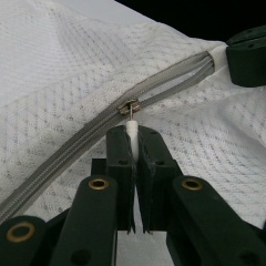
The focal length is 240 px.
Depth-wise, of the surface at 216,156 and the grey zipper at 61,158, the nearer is the grey zipper at 61,158.
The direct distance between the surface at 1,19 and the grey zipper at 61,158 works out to 20.7 cm.
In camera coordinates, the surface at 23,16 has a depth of 24.2 cm.
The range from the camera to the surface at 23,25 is 22.9 cm.
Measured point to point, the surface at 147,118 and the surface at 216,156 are 5.2 cm apart.
